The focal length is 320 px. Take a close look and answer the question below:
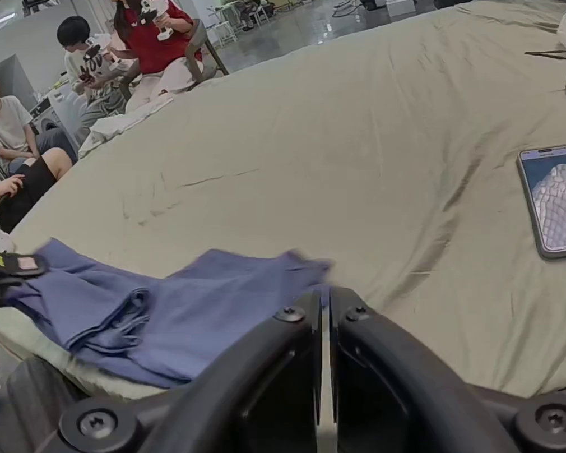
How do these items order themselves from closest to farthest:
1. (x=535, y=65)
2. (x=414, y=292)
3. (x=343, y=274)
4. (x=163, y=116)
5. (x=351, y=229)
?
(x=414, y=292), (x=343, y=274), (x=351, y=229), (x=535, y=65), (x=163, y=116)

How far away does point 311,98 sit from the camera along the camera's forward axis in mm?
655

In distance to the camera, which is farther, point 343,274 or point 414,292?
point 343,274

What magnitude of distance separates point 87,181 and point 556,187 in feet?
3.819

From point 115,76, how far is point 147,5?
915 mm

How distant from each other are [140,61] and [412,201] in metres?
1.825

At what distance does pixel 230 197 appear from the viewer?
0.502 metres

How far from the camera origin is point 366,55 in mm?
726

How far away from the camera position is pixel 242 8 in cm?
571.3

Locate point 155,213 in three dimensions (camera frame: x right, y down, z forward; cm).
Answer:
(-23.5, -1.6, 56.5)

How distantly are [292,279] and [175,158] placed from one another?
50.6 cm

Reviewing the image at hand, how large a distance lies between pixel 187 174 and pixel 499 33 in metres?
0.785

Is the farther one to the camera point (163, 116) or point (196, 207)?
point (163, 116)

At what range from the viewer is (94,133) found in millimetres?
1270

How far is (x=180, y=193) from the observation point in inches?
22.84

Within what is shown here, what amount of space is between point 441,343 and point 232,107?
2.538 feet

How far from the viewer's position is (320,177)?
17.41 inches

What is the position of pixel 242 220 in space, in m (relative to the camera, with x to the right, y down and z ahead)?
(-0.057, -0.007, 0.446)

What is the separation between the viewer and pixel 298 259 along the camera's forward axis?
35.4 centimetres

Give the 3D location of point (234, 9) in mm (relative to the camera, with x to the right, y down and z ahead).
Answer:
(-1199, -4534, 5686)

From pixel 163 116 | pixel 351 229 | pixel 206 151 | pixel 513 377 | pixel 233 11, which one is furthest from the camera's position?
pixel 233 11

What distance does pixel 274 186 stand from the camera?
1.550ft

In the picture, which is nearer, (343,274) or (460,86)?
(343,274)
